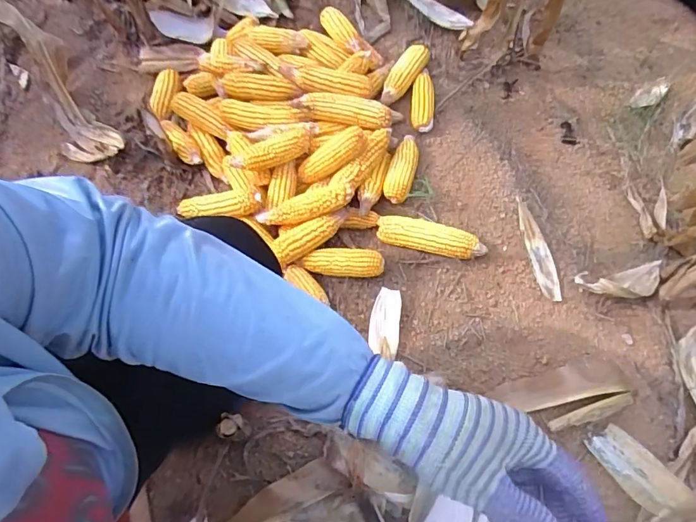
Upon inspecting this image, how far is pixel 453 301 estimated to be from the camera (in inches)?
33.06

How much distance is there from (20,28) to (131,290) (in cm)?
87.7

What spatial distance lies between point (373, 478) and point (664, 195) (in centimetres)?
76.3

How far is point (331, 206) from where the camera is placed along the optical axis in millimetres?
820

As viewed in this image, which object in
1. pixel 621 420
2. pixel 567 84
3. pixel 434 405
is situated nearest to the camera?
pixel 434 405

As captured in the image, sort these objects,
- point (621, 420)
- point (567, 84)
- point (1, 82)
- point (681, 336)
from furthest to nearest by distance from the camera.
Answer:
point (567, 84)
point (1, 82)
point (681, 336)
point (621, 420)

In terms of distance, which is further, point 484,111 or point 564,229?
point 484,111

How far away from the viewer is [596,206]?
0.939 metres

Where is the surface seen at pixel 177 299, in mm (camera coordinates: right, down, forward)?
(-112, 25, 307)

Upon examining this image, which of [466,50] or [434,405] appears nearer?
[434,405]

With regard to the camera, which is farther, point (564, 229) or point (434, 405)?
point (564, 229)

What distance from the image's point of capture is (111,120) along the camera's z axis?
931 millimetres

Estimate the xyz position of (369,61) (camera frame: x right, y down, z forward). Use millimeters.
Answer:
(44, -409, 961)

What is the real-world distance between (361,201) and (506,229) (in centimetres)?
27.7

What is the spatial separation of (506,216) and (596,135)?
0.331 m

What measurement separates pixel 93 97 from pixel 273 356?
89.3 cm

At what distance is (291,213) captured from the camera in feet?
2.699

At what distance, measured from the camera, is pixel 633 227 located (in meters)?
0.926

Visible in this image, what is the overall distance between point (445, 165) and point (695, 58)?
2.064 feet

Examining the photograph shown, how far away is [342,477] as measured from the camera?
698mm

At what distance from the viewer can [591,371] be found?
2.379 ft

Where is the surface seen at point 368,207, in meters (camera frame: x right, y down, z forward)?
(0.040, -0.102, 0.888)

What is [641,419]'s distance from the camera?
725 millimetres
